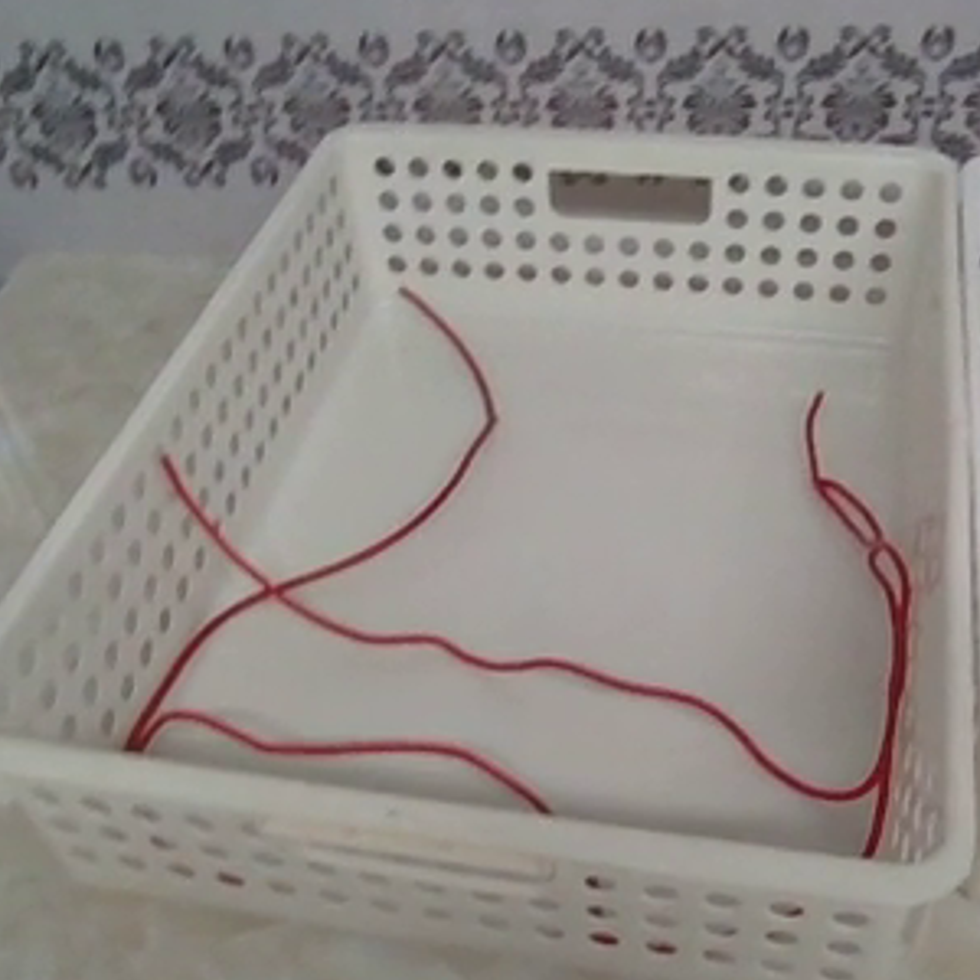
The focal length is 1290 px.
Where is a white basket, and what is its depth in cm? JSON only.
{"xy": [635, 527], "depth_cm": 47.0}
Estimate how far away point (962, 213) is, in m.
0.463
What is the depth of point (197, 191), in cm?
60.8
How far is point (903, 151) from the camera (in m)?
0.495
